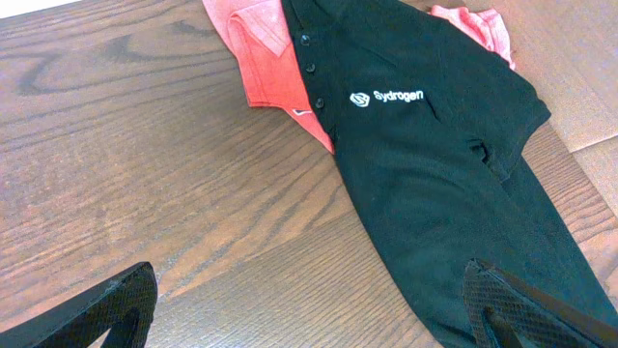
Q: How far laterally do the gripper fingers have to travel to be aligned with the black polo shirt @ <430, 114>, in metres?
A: 0.139 m to the right
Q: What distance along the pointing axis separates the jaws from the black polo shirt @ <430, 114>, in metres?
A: 0.281 m
